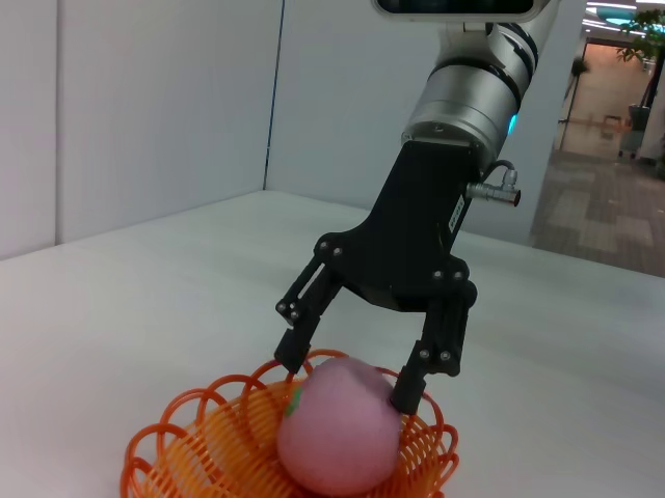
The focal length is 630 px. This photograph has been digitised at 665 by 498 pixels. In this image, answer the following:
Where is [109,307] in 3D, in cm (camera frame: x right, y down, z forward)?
(-18.3, 4.7, 53.9)

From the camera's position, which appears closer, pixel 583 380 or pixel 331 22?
pixel 583 380

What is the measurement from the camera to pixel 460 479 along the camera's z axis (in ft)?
1.25

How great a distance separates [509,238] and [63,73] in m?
0.64

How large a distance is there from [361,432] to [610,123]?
394.1cm

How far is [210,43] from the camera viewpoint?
32.29 inches

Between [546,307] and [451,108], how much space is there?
0.41 meters

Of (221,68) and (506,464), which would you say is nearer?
(506,464)

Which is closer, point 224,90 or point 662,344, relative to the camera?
point 662,344

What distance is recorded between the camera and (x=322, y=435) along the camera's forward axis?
0.29 m

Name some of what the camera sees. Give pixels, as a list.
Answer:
- basket [157, 463]

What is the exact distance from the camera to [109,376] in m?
0.44

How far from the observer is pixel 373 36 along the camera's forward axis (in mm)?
941

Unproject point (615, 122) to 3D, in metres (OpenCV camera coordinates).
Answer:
(1.702, -0.758, 3.753)

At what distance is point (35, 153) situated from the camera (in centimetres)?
60.4

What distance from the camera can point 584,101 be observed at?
380.1 cm

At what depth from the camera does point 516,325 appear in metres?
0.62

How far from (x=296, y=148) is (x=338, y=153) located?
7.2 cm
